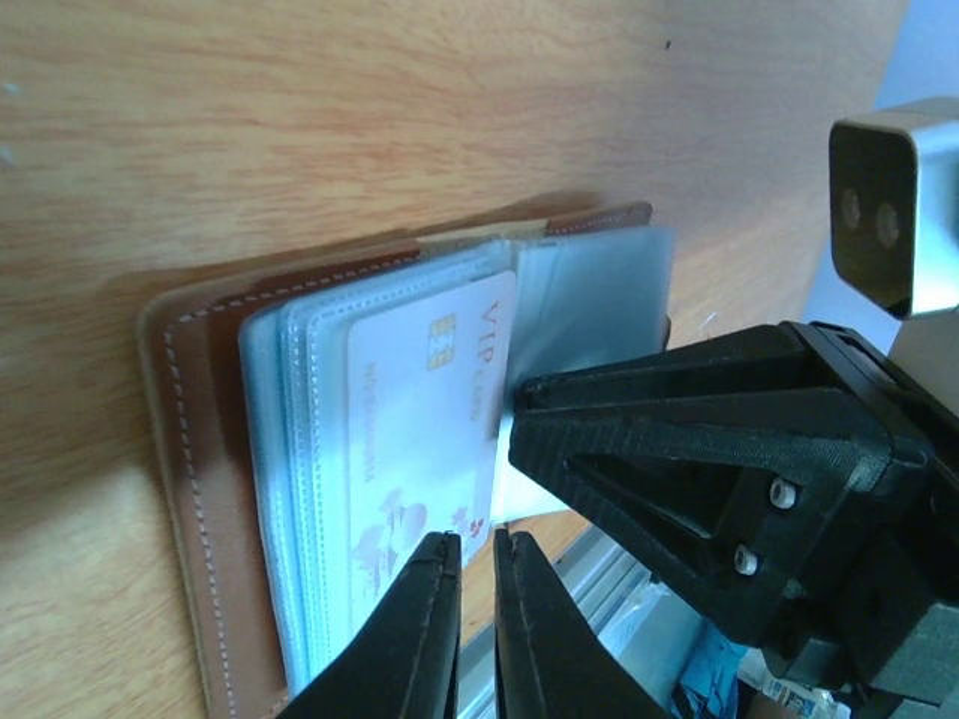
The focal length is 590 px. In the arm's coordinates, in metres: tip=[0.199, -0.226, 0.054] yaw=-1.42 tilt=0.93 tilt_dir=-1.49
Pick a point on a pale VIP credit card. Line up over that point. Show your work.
Pale VIP credit card: pixel (426, 435)
Spot straight below the gripper: (338, 477)
Offset right in the picture ≈ 0.025 m
Offset up in the picture ≈ -0.005 m, ignoring height (the point only appears above the landing spot because of the viewpoint)
Picture right, in the arm's axes = (cos(yaw), sin(yaw)) = (cos(-1.42), sin(-1.42)) = (0.150, -0.989)
Picture up, in the arm's axes = (-sin(yaw), cos(yaw)) = (0.989, 0.150)
Move = offset right × picture right + offset up × picture up = 0.025 × (0.150, -0.989) + (-0.005) × (0.989, 0.150) = (-0.001, -0.025) m
Target = tip + move = (0.199, -0.226) + (-0.001, -0.025) = (0.198, -0.251) m
Length of the move = √((-0.001)² + (-0.025)²) = 0.025 m
Lined up to begin with (within 0.02 m)? 0.025 ≥ 0.02, so no
